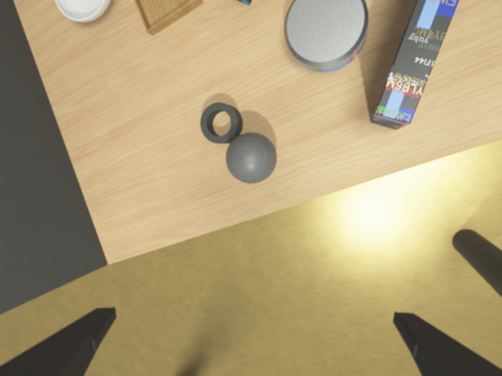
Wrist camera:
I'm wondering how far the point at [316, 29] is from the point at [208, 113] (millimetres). 153
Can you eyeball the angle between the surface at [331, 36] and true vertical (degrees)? 90
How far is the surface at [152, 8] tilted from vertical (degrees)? 90
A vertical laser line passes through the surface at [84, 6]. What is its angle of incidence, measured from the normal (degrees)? 0
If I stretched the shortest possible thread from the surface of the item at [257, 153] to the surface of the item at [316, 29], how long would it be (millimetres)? 87
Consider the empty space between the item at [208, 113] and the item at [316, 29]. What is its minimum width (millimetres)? 90
